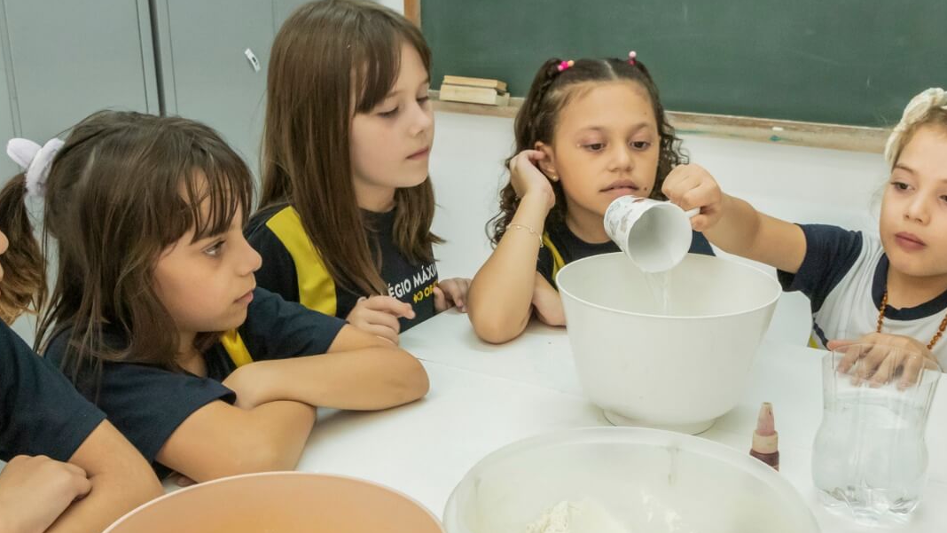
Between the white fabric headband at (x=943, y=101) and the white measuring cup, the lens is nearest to the white measuring cup.
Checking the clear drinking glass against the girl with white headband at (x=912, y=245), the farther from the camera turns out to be the girl with white headband.
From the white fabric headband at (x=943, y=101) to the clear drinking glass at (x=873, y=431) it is 2 feet.
